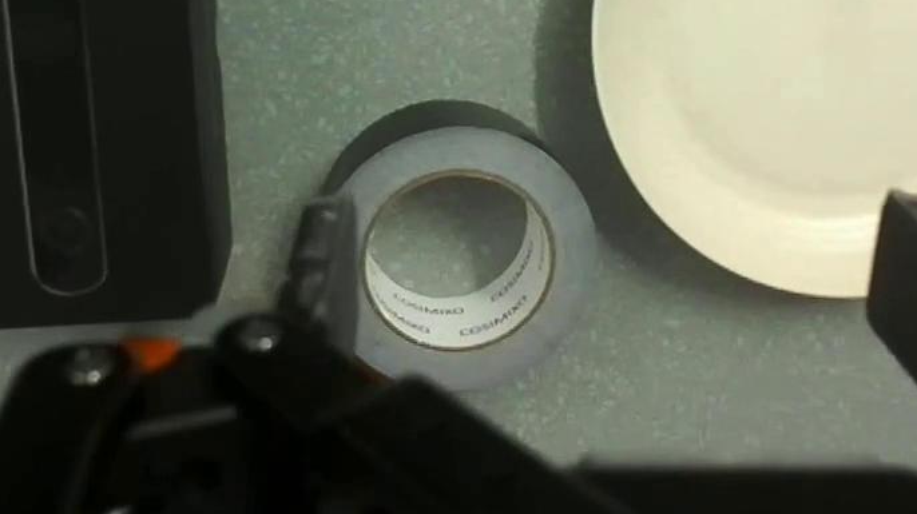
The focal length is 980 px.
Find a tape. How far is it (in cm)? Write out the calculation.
Position in the image: (461, 341)
Opposite edges: (438, 101), (493, 383)
Apparent size = √((493 − 438)² + (383 − 101)²) = 287 px
Real size ≈ 12.4 cm
Depth = focal length × real size ÷ apparent size = 980 × 12.4 ÷ 287 = 42.3 cm
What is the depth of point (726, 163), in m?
0.46
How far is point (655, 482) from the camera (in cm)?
9.5
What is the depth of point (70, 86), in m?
0.36
